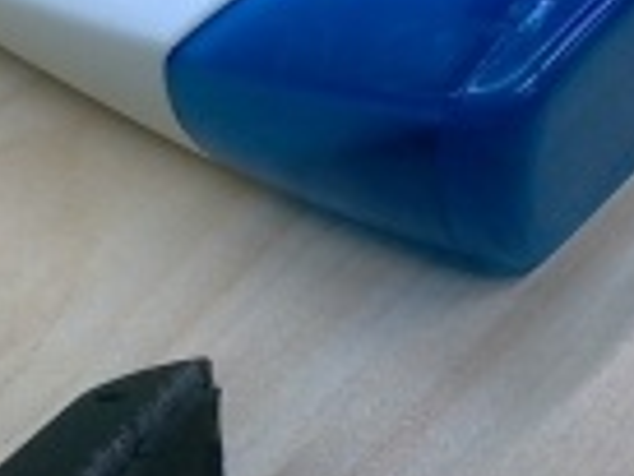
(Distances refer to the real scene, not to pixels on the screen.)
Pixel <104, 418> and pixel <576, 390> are 5.3 cm apart.
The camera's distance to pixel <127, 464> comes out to 7.5 cm.
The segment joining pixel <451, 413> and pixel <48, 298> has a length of 5.0 cm.
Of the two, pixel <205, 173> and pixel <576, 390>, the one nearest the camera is pixel <576, 390>.
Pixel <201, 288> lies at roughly 12.4 cm from the camera.
